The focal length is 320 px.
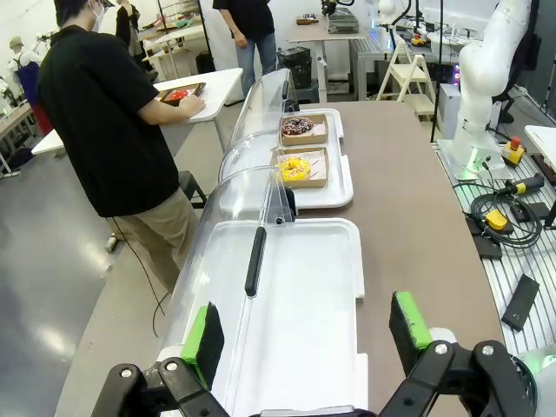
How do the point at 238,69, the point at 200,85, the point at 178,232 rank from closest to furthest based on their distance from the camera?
the point at 178,232 → the point at 200,85 → the point at 238,69

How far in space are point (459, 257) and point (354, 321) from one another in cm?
25.6

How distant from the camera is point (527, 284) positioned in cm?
58.0

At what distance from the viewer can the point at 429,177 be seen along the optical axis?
2.336 feet

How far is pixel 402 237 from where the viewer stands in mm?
596

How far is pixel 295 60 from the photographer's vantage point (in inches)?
102.95

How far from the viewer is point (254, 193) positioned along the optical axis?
47.6cm

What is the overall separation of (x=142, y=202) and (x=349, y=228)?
0.63 metres

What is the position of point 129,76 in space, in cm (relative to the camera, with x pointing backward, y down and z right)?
(-69.2, -34.6, -37.9)

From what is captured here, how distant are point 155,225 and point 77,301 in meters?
1.24

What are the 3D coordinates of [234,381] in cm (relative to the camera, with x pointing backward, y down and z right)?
(-41.6, 25.0, -6.3)

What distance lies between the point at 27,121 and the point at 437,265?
5616mm

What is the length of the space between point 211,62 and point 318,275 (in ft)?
12.58

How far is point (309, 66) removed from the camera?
8.304 feet

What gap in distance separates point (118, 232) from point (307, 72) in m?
1.97

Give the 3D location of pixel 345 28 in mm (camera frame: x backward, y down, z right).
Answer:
(-1959, -1319, 486)

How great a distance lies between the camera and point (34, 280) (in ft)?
6.10

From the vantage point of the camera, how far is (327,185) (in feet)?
2.36

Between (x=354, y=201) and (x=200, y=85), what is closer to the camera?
(x=354, y=201)

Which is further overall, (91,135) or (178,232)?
(178,232)

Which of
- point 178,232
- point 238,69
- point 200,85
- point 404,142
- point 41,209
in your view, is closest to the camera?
point 404,142

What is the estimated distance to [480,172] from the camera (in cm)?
87.6
